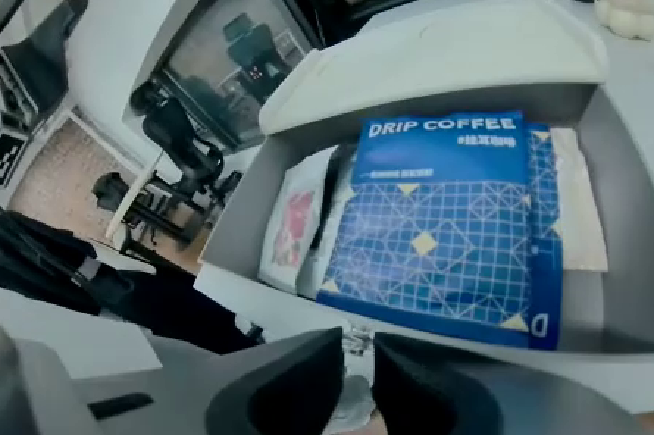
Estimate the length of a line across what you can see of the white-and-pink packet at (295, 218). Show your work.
True size ≈ 10.9 cm
Edge pixels: (272, 285), (318, 153)
Size in the image = sqrt((318 - 272)^2 + (285 - 153)^2) = 140 px
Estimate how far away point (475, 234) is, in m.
0.09
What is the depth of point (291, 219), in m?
0.16
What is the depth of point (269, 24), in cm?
103.7
